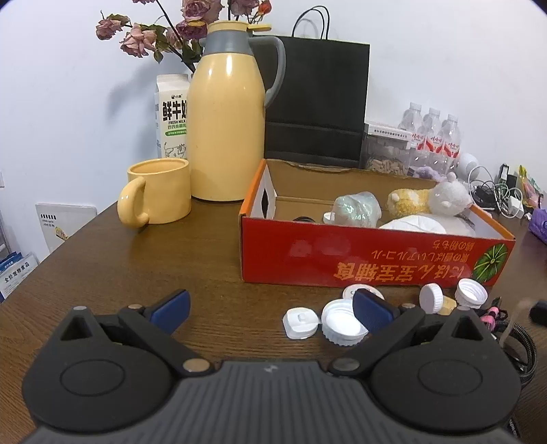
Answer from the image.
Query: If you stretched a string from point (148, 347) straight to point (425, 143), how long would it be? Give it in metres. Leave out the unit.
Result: 0.694
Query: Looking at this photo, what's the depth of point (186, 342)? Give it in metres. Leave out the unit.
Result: 0.175
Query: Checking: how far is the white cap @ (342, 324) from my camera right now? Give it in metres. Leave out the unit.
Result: 0.182
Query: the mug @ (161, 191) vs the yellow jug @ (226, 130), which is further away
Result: yellow jug
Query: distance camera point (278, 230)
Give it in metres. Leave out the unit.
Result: 0.211
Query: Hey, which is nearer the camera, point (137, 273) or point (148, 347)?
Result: point (148, 347)
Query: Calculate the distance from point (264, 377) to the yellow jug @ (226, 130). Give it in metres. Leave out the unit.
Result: 0.377
